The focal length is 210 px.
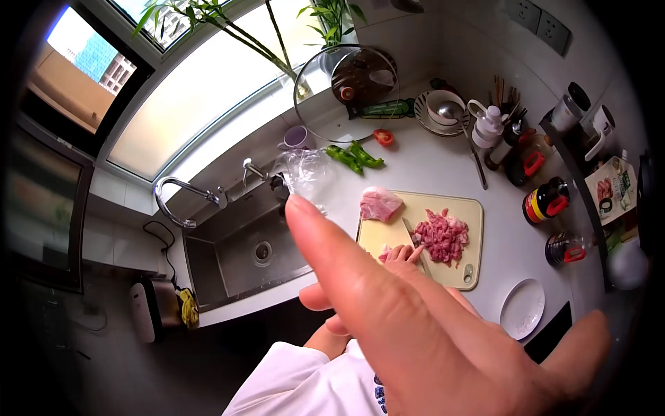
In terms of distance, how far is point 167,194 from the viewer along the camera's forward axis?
881mm

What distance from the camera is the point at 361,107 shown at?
736 millimetres

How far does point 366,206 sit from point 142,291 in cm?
97.2

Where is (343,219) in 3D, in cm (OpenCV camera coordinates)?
(4.9, 4.5, 67.2)

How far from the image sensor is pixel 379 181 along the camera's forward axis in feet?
2.213

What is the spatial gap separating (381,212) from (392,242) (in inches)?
3.77

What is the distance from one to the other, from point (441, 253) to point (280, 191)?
0.629 metres

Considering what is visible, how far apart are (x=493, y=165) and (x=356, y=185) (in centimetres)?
49.4

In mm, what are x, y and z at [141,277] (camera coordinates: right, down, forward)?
(-886, 346, 676)

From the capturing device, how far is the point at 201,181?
2.627 feet

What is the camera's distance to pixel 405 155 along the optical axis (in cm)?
67.3

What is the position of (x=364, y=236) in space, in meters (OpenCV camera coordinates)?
(0.109, 0.095, 0.626)

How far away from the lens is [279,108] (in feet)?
2.298

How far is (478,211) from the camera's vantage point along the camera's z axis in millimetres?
547

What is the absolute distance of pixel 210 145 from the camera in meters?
0.750

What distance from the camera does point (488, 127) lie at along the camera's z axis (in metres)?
0.430
